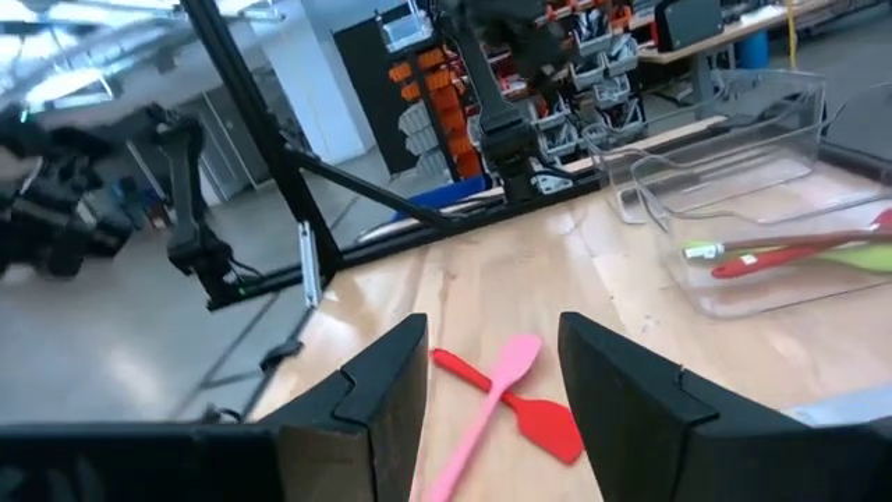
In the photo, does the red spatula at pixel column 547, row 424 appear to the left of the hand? no
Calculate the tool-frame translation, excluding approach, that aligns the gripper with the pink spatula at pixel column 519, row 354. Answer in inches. Aligning the claw with the pink spatula at pixel column 519, row 354 in the gripper's own frame takes 2.2 in to the right and 7.0 in down.
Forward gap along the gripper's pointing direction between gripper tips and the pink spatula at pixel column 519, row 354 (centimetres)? Measured along the approach axis, the fingertips are short of the pink spatula at pixel column 519, row 354 by 26.2 cm.
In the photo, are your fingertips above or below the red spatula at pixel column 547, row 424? In the photo, the fingertips are above the red spatula at pixel column 547, row 424.
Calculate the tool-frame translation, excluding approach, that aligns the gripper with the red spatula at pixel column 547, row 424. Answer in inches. The in-plane displacement from the gripper axis to the red spatula at pixel column 547, row 424 amounts to 2.6 in to the right and 7.5 in down.
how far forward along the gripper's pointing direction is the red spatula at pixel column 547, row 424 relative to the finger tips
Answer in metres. The fingertips would draw even with the red spatula at pixel column 547, row 424 after a forward move of 0.183 m.
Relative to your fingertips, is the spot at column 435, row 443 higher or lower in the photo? The spot at column 435, row 443 is lower in the photo.
